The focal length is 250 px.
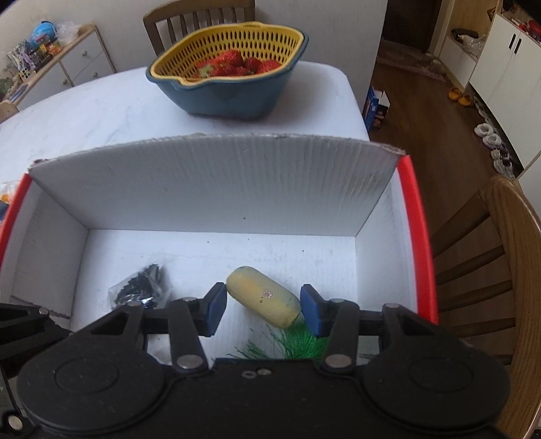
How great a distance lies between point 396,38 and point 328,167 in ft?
9.496

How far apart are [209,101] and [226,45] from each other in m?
0.153

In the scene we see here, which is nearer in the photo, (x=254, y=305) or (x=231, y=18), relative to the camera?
(x=254, y=305)

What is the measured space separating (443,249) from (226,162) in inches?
17.49

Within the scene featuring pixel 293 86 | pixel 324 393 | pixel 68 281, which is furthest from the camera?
pixel 293 86

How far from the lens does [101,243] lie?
0.223 m

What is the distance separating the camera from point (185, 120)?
11.59 inches

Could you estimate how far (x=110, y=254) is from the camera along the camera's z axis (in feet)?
0.713

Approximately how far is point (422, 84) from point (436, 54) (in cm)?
77.9

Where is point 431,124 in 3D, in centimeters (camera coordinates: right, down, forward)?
(113.8, -73.2, 134.3)

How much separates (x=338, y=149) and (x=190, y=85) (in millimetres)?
169

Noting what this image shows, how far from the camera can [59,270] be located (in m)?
0.180

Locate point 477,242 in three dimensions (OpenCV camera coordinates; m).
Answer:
(1.067, 0.060, 0.931)

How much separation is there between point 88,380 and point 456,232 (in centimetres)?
47.9

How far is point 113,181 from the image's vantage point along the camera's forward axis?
0.158 m

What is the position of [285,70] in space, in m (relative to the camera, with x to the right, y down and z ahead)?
(0.019, -0.154, 0.207)

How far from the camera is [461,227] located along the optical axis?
0.329 meters

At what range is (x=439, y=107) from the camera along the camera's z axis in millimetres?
1436

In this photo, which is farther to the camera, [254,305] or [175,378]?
[254,305]

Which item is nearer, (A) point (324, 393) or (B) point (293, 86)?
(A) point (324, 393)

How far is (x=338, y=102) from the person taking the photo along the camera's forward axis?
29.6 centimetres

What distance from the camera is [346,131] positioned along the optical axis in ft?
0.893

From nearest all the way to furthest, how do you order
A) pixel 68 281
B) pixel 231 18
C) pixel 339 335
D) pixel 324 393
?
pixel 324 393, pixel 339 335, pixel 68 281, pixel 231 18
